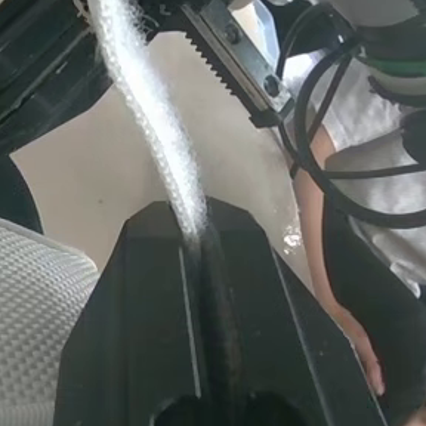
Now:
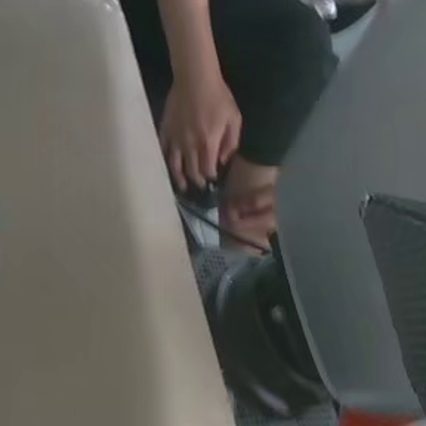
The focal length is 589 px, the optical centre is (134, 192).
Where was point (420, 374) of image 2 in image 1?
on the gripper
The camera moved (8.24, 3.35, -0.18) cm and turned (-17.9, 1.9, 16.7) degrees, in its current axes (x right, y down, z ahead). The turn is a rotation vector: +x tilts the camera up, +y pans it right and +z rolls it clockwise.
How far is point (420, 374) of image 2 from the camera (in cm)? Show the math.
In image 1: it moves with the camera, so can't triangulate
Depth by eye ~ 8.5 cm
